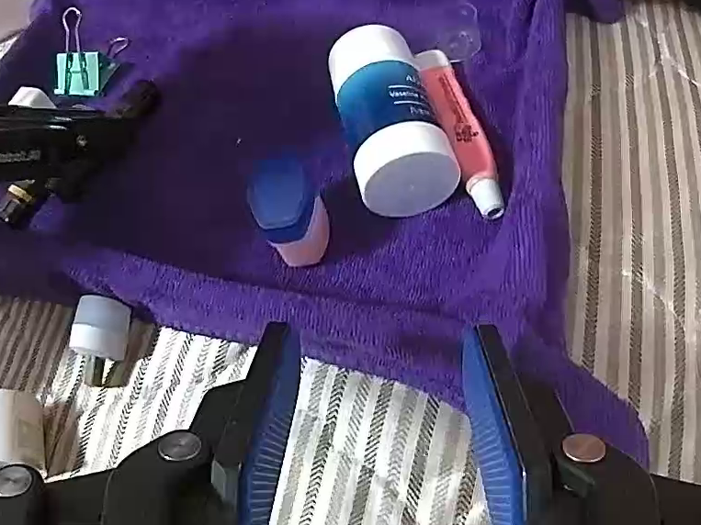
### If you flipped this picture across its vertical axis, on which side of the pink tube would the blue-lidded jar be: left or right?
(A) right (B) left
(A)

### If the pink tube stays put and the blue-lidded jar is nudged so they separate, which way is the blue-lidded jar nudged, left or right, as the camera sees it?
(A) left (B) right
(A)

